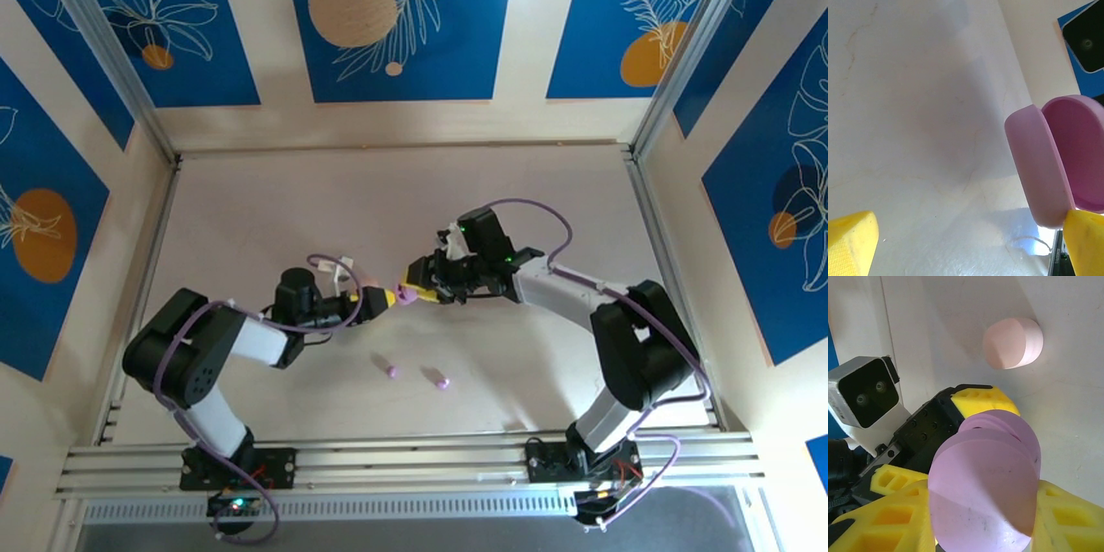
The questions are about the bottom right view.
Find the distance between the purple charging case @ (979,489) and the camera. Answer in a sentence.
Looking through the camera, the purple charging case @ (979,489) is about 0.074 m away.

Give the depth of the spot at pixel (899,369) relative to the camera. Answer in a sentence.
The spot at pixel (899,369) lies at roughly 0.599 m from the camera.

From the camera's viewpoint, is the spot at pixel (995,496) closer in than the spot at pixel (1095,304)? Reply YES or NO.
YES

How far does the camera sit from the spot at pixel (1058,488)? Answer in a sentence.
The spot at pixel (1058,488) lies at roughly 0.080 m from the camera.

